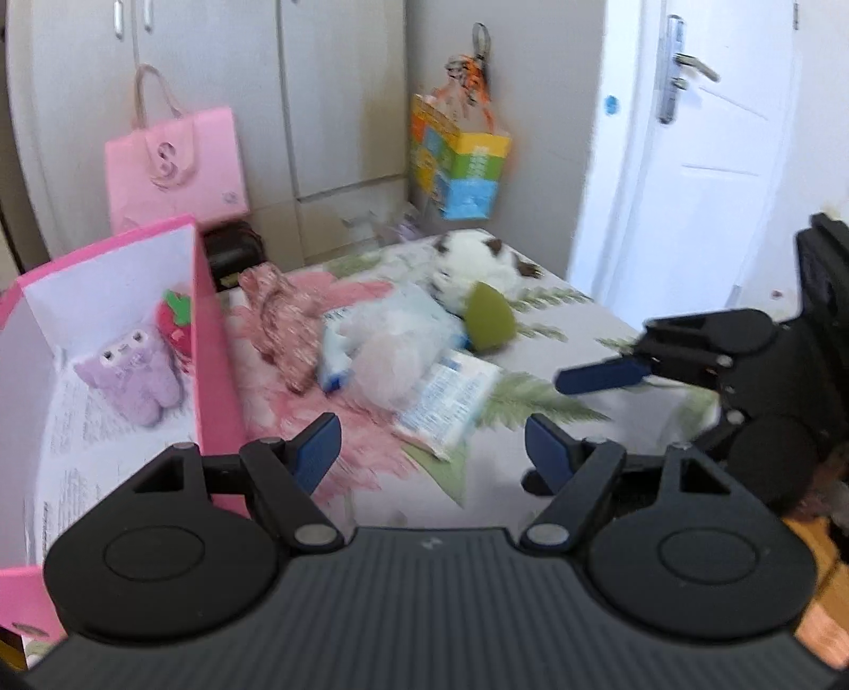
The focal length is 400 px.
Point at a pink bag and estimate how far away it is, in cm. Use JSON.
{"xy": [175, 166], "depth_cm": 65.9}
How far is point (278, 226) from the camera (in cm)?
99.4
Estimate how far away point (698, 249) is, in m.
0.851
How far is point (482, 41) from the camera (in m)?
0.669
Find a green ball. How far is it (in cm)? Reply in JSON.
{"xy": [491, 319], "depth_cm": 29.9}
